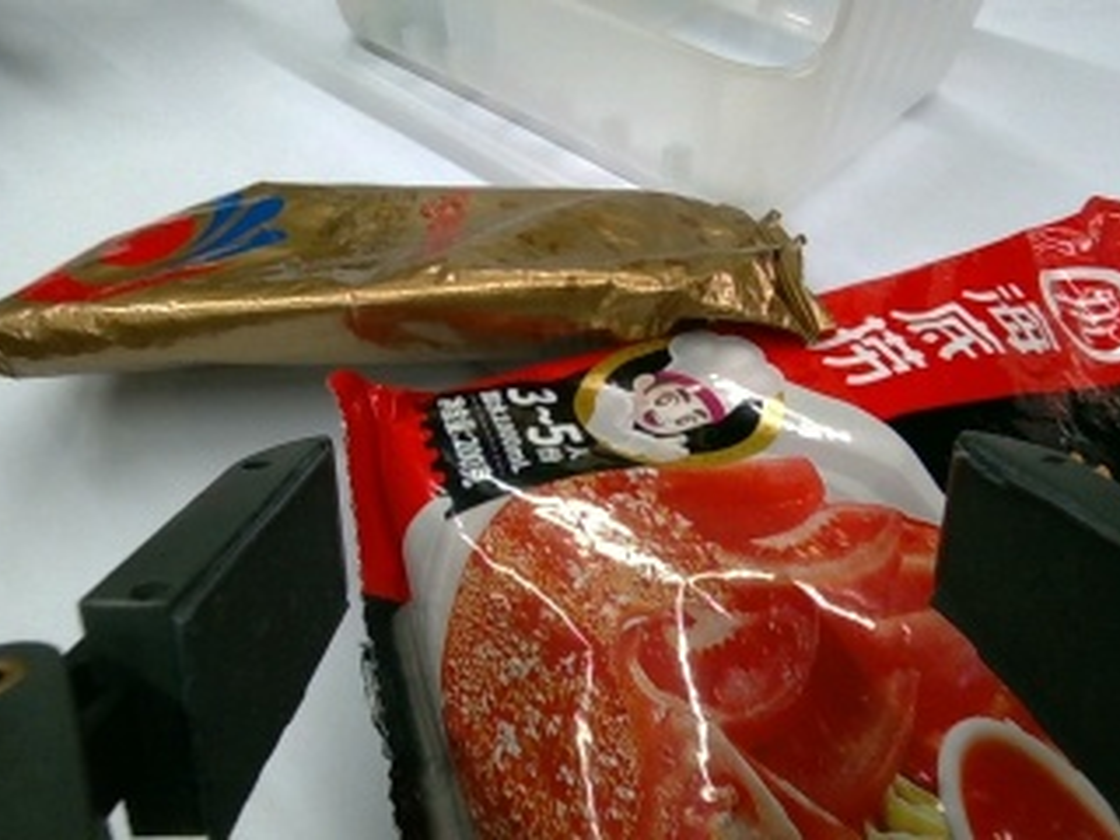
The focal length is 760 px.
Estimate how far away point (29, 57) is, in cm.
31.9
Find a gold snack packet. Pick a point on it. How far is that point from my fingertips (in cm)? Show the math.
Where the fingertips would meet: at (632, 464), depth ≈ 11.2 cm
Gold snack packet: at (299, 271), depth ≈ 16.1 cm
Ahead = object depth − fingertip depth = 16.1 − 11.2 = 4.9 cm
Right of the fingertips ≈ -6.7 cm
Down from the fingertips ≈ -3.8 cm
Distance = √(ahead² + right² + down²) = √(4.9² + (-6.7)² + (-3.8)²) = 9.1 cm
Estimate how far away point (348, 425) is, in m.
0.143
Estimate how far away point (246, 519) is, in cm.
7.4
